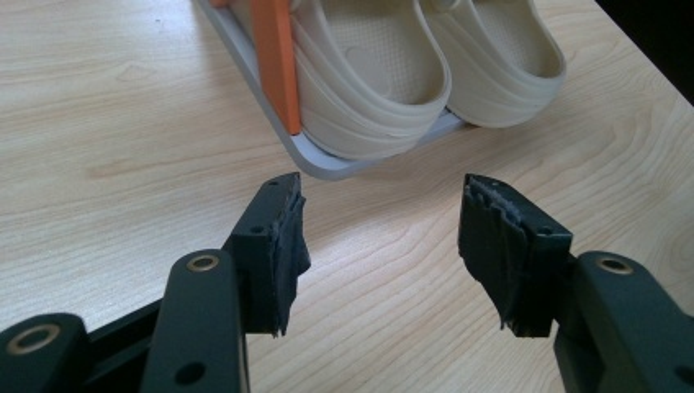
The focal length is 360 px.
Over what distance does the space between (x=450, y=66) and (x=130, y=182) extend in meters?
0.21

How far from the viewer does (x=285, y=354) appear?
0.17 m

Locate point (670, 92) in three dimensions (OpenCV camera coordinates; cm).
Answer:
(41.5, -13.4, 45.3)

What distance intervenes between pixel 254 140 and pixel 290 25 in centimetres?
6.7

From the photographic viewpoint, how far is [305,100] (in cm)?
19.7

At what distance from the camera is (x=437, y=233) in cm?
22.9

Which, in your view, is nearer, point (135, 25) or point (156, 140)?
point (156, 140)

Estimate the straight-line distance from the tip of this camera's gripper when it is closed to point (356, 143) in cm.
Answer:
9.0

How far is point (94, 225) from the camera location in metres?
0.16

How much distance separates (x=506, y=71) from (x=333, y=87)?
122mm

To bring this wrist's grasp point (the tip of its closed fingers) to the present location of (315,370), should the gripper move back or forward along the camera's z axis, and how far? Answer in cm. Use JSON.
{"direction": "forward", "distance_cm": 5.8}

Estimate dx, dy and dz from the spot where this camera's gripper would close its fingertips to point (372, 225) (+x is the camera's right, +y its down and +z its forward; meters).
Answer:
(0.005, 0.015, 0.104)

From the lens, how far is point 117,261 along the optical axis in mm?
161

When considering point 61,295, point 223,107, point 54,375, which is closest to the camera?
point 54,375

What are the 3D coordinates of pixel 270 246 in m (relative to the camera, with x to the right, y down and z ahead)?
(-0.016, 0.011, 0.076)

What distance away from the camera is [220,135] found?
207 millimetres

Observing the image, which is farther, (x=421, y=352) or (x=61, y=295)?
(x=421, y=352)

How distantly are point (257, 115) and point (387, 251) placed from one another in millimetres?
116

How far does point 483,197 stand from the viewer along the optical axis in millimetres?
95

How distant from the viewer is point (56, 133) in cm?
17.6

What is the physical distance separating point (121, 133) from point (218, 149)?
49mm

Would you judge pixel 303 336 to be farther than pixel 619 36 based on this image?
No

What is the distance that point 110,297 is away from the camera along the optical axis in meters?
0.15

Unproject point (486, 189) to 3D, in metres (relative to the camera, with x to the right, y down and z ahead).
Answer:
(0.037, -0.002, 0.095)

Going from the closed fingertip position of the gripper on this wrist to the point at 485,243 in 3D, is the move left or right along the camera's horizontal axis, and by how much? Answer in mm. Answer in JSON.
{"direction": "right", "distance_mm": 26}

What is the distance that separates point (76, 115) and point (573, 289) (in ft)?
0.74

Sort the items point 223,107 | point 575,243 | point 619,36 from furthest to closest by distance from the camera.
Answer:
1. point 619,36
2. point 575,243
3. point 223,107
